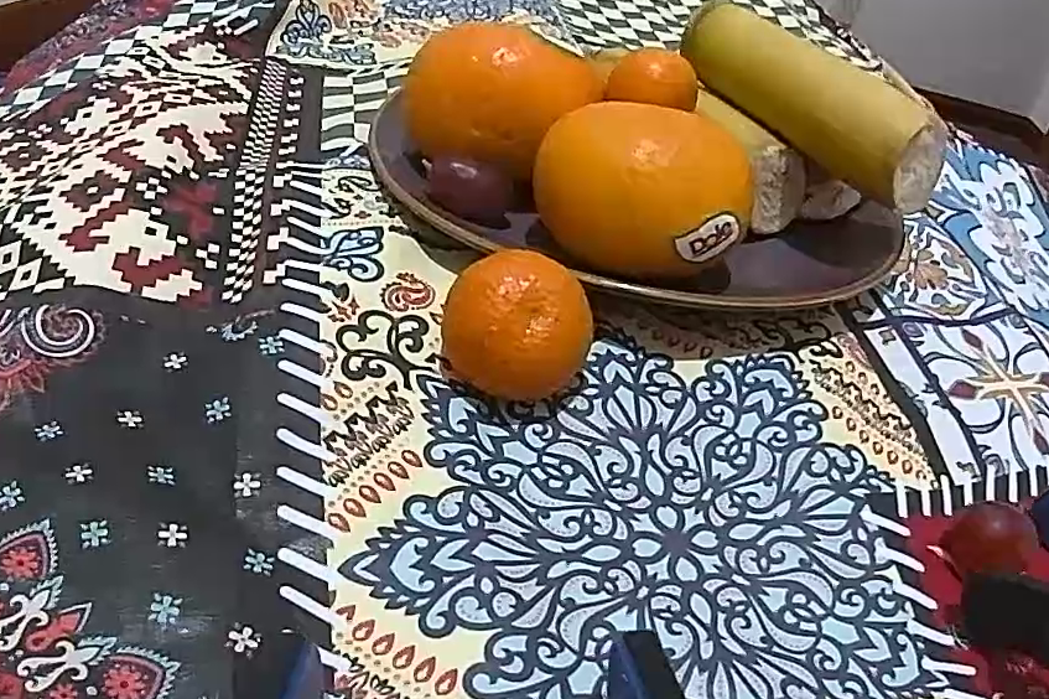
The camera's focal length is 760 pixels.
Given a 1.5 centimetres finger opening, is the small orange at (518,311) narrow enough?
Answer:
no
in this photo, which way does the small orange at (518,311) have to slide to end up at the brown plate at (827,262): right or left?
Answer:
right
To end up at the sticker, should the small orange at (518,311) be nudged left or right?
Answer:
right
